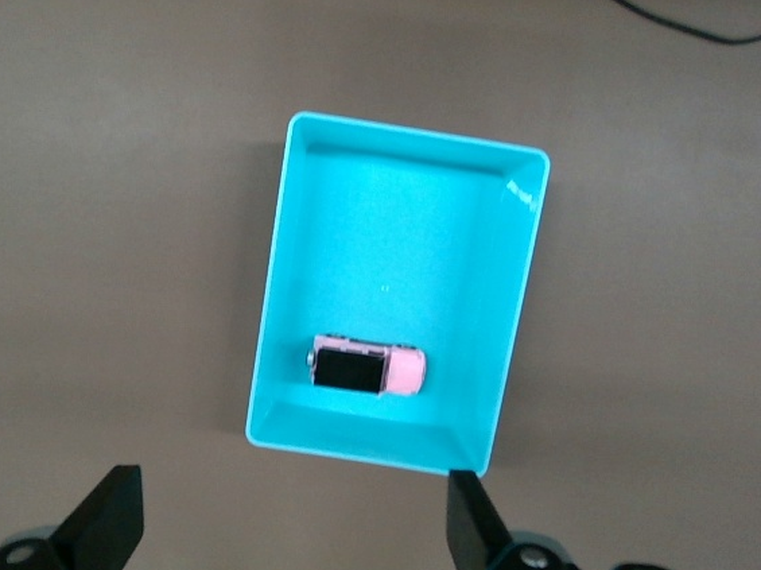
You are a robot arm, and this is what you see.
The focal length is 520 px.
For the next grasp on the jeep @ (368, 367), shift left or shift right?
right
how far forward must the claw go to be level with the jeep @ (368, 367)
[cm] Leave out the unit.
38.0
